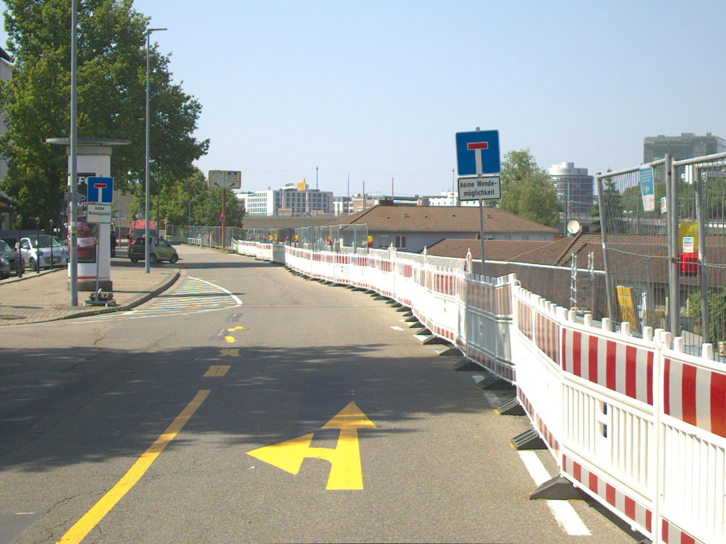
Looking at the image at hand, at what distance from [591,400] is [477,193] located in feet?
41.3

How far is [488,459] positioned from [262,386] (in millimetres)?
5744

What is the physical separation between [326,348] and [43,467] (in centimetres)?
1083

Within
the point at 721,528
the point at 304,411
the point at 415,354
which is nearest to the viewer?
the point at 721,528

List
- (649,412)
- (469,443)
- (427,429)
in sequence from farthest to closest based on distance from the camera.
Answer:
(427,429) → (469,443) → (649,412)

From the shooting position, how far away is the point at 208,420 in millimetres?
13555

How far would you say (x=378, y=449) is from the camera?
38.1ft

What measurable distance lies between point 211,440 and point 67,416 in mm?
2450

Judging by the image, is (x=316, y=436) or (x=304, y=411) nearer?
(x=316, y=436)

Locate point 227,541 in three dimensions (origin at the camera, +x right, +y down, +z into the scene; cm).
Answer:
(-71, 140, 816)

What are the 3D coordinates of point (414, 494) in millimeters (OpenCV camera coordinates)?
(313, 1361, 9562)

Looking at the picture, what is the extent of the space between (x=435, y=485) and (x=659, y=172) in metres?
2.47

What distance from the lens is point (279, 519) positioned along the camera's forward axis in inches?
348

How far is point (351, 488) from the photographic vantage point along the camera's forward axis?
9.87 metres

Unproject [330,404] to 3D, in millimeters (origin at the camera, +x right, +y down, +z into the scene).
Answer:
(-304, 1236, 14607)

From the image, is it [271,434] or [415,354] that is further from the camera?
[415,354]

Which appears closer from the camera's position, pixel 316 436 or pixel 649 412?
pixel 649 412

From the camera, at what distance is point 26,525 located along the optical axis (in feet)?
28.6

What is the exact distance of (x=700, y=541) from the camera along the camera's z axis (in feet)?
21.8

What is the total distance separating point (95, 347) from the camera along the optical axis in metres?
22.6

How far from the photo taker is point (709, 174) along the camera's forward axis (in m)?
8.91

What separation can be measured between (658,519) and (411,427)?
5.50 m

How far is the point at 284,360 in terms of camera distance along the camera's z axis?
19547 mm
